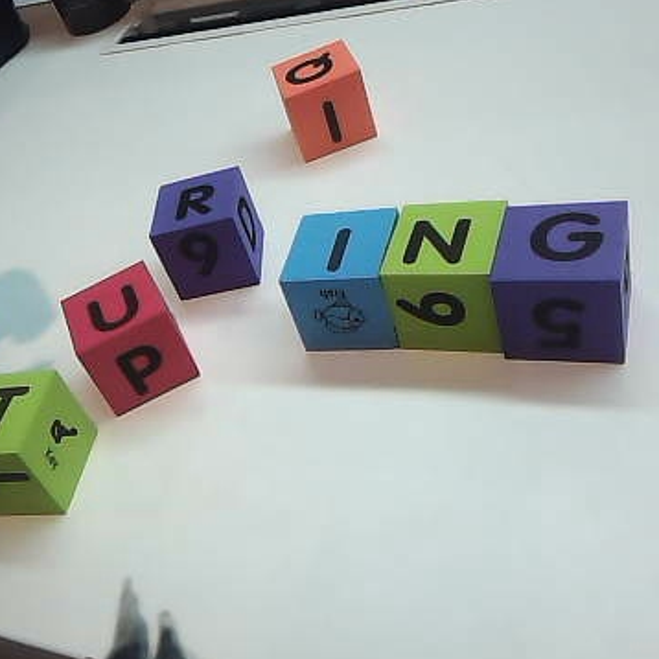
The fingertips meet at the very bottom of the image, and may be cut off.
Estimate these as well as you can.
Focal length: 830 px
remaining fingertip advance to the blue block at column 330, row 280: 28.4cm.
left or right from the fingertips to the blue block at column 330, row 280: Right.
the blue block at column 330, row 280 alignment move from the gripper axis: 5.2cm to the right, 11.1cm down.
